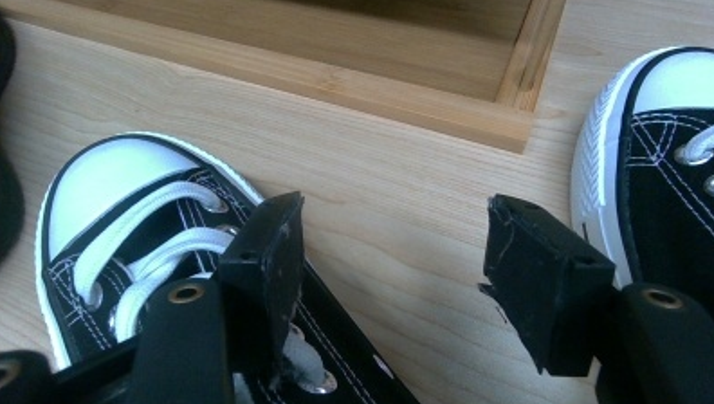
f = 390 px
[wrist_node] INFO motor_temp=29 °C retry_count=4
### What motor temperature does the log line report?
29 °C

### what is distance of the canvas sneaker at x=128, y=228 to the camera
126 mm.

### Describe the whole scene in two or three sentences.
Two black canvas sneakers with white toe caps and white laces sit on a light wood-grain surface, one at the left and one partly cut off at the right. Part of a light wooden box or tray is visible at the top. The two black jaws of a gripper reach in from the bottom of the view.

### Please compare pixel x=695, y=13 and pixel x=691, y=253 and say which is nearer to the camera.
Pixel x=691, y=253.

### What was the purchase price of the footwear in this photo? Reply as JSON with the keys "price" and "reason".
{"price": null, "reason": "The photo doesn't show what it cost, so I can't tell."}

